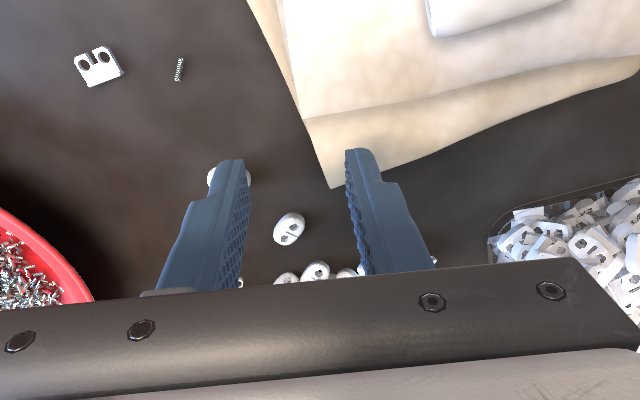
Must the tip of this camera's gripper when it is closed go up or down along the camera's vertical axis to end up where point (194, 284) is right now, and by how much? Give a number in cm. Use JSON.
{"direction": "down", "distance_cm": 3.0}

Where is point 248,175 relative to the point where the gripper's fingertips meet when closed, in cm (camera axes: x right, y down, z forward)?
(-2.9, -0.4, 5.7)

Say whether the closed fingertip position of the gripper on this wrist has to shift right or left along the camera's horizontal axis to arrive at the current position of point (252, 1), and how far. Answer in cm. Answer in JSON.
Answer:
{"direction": "left", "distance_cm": 1.8}

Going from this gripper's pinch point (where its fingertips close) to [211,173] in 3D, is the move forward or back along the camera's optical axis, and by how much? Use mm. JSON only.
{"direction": "forward", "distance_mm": 54}

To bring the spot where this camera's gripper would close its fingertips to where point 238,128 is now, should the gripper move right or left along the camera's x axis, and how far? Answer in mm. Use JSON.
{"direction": "left", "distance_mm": 32}

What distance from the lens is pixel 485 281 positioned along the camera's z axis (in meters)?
0.074

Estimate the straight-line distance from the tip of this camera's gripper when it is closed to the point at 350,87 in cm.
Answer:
4.2

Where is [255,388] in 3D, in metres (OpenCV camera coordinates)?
(-0.009, 0.027, 0.059)

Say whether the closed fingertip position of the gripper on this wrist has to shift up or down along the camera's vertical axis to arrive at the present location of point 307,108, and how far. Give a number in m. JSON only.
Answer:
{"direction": "up", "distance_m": 0.028}

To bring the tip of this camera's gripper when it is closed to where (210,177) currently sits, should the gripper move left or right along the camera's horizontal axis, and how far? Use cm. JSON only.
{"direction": "left", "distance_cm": 4.9}

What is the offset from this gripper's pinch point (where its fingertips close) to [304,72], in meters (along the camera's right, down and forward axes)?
(0.003, -0.041, 0.001)

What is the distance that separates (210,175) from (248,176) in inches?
0.78

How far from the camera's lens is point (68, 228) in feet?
0.791

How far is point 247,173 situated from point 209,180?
0.020 m

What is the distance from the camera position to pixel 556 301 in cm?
6.9

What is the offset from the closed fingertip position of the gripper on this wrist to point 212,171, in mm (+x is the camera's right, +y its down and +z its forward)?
(-48, -6, 54)

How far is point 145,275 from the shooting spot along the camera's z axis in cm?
26.7

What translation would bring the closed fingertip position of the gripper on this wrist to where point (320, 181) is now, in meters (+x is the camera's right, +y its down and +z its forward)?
(0.010, -0.001, 0.068)

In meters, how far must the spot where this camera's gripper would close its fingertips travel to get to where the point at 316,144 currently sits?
0.041
